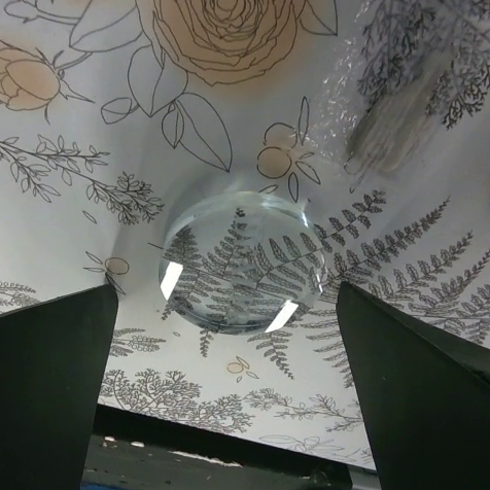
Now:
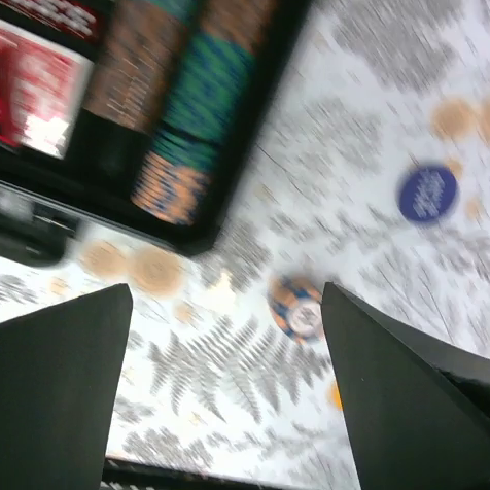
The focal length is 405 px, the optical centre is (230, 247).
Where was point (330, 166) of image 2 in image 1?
out of view
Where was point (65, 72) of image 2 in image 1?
out of view
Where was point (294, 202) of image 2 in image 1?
out of view
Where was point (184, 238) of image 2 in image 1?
out of view
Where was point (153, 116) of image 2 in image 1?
out of view
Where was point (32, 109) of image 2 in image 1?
out of view
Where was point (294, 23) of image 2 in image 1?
out of view
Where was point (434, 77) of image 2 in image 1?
out of view
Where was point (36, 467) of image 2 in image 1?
on the gripper
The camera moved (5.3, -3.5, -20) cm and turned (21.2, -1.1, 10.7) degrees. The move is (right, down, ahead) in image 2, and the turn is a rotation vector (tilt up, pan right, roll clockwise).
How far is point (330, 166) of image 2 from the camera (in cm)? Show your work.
In image 1: out of view, so can't triangulate
Depth: about 30.1 cm
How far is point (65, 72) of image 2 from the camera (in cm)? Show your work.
In image 1: out of view, so can't triangulate
Depth: about 24.6 cm
